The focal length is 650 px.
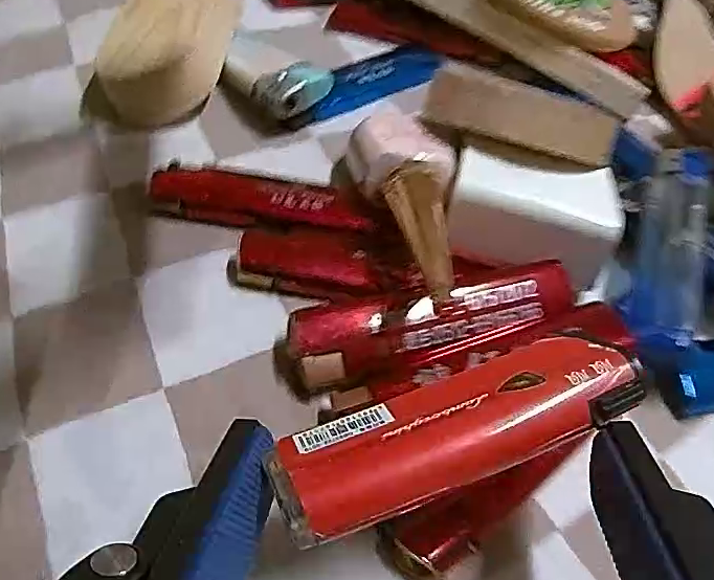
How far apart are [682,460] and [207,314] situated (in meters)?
0.133

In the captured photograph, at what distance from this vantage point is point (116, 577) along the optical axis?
0.075m

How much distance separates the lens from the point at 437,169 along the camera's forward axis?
0.185 meters

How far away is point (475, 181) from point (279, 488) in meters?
0.110

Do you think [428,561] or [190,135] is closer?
[428,561]

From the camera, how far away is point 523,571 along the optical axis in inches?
5.18

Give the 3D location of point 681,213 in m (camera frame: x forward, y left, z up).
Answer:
(0.183, -0.101, 0.024)

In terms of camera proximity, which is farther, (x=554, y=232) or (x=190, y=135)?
(x=190, y=135)

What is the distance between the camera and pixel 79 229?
0.603ft

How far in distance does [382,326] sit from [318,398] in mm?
24

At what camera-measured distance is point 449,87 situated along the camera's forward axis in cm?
19.6

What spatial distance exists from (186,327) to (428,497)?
87 mm

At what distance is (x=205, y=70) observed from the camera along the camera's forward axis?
0.710 ft

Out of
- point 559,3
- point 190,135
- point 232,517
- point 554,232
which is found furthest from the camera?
point 559,3

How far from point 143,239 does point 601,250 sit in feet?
0.442

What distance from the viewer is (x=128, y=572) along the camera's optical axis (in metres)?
0.076

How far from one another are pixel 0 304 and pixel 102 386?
0.043 meters

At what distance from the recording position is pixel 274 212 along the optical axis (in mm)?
193

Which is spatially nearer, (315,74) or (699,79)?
(315,74)

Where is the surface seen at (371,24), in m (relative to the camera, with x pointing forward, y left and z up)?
(0.273, -0.004, 0.119)

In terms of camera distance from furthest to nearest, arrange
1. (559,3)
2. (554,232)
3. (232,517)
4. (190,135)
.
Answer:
(559,3)
(190,135)
(554,232)
(232,517)

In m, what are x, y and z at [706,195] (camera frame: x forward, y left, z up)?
(0.187, -0.113, 0.031)

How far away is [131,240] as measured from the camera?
0.184 m
